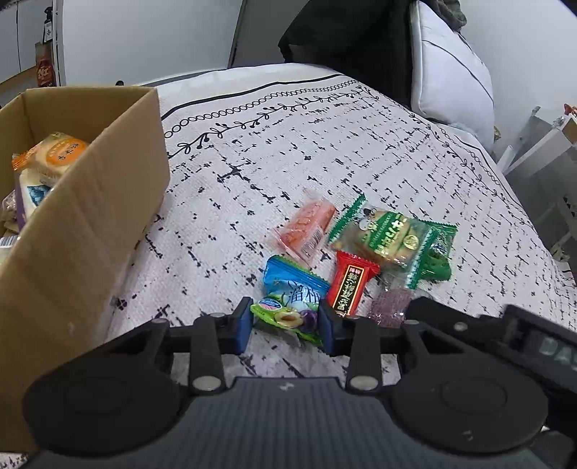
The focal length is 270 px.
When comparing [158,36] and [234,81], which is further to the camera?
[158,36]

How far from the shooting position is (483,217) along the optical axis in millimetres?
290

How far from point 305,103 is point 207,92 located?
0.130 metres

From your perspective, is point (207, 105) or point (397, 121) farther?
point (397, 121)

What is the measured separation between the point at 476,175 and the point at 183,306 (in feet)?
1.463

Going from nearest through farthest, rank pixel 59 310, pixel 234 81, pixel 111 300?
pixel 59 310 → pixel 111 300 → pixel 234 81

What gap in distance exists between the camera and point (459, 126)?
396 mm

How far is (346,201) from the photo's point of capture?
232 mm

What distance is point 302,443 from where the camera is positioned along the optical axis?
41 mm

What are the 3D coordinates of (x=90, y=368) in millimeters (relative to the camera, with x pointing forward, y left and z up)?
(54, 55, -36)

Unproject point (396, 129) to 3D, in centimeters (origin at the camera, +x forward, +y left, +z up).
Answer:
(35.4, -16.6, 16.7)

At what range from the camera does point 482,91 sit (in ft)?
1.417

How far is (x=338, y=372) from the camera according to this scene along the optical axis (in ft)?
0.472

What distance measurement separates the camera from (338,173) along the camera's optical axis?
249 millimetres

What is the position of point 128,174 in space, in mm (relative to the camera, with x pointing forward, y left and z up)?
(116, 79, 34)

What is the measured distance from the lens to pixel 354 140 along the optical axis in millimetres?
297

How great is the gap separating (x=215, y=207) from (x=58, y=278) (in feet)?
0.429

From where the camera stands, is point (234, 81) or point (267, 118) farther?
point (234, 81)

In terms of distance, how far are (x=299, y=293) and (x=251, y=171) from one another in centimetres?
12.7

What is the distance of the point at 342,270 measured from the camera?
175 millimetres

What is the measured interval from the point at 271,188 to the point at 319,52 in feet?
1.256

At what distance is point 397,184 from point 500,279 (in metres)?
0.161

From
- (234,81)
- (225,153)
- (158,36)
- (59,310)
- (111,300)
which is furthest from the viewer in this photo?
(158,36)
